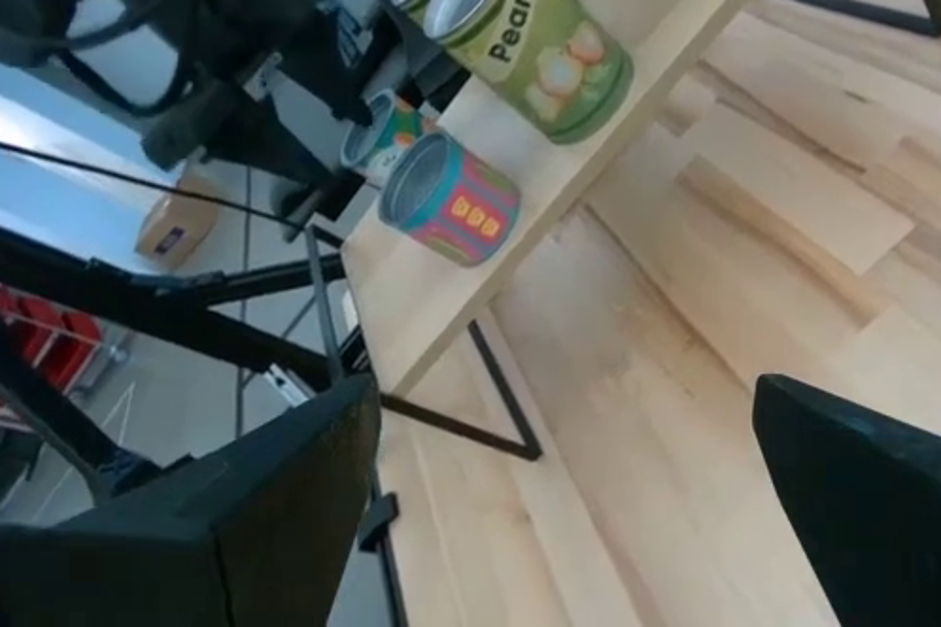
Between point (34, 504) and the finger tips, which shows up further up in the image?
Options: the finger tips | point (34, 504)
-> the finger tips
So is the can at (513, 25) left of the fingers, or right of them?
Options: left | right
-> left
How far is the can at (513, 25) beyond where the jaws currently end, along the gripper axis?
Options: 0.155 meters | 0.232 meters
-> 0.232 meters
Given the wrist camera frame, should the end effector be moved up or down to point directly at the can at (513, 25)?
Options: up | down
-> up
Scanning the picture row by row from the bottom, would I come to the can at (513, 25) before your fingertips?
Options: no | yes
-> no
